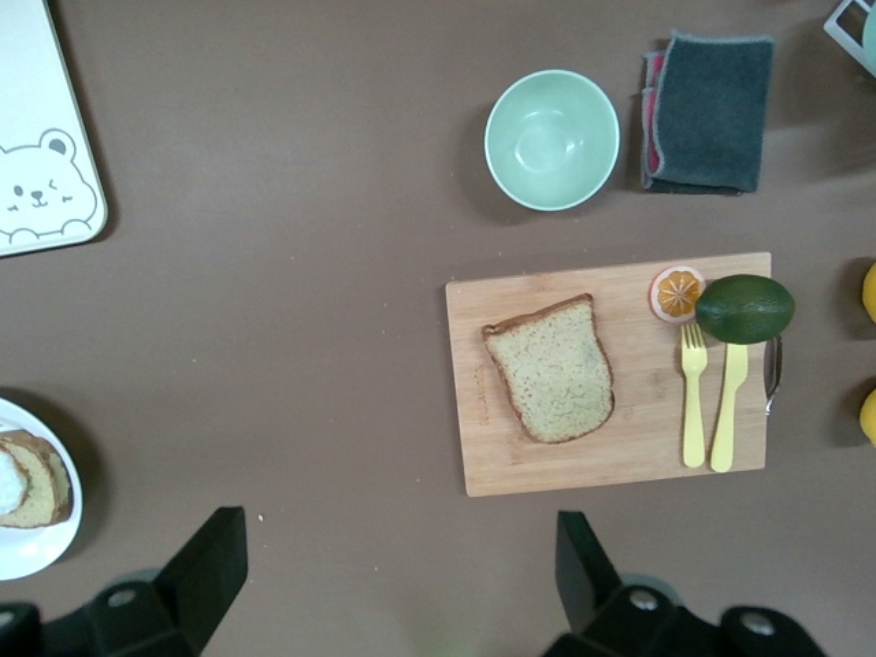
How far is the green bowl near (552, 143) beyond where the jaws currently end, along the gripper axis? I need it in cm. approximately 36.8 centimetres
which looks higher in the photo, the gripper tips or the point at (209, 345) the point at (209, 345)
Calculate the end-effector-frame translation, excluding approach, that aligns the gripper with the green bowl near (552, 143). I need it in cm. 12.1 centimetres right, then 19.9 centimetres up
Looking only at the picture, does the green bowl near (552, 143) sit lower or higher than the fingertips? higher
